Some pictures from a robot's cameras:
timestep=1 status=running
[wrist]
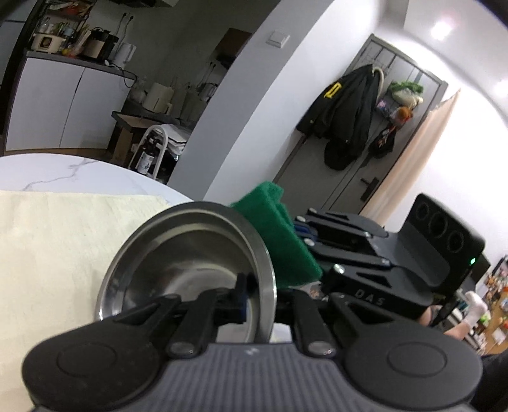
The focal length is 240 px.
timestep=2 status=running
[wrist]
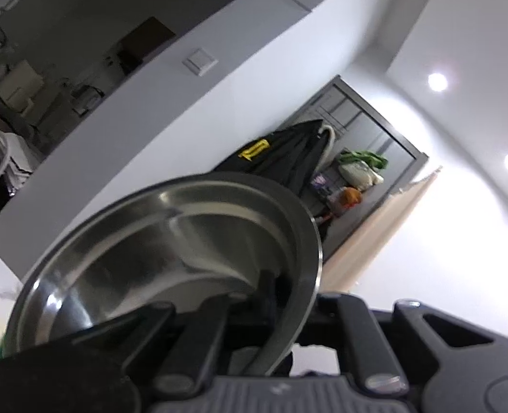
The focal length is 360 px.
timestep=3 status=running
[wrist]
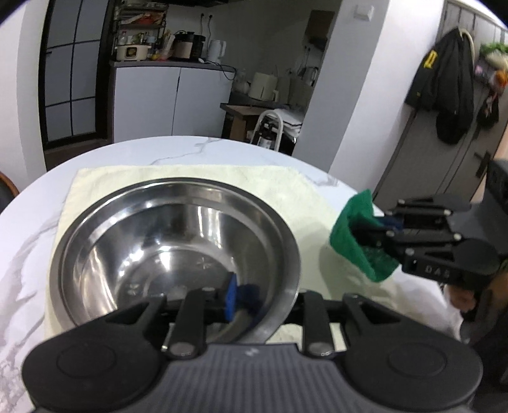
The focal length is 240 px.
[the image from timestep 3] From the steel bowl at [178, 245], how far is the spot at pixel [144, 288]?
42 mm.
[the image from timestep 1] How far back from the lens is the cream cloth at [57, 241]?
176 mm.
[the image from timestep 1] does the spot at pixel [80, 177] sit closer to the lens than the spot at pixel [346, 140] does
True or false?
True.
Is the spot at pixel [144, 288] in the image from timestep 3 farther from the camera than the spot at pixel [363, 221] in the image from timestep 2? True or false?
False.
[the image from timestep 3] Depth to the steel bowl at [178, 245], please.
170 mm.
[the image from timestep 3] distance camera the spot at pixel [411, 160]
1395 mm.
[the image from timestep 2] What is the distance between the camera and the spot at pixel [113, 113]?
1102 mm.
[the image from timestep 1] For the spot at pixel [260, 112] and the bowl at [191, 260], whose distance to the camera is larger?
The spot at pixel [260, 112].
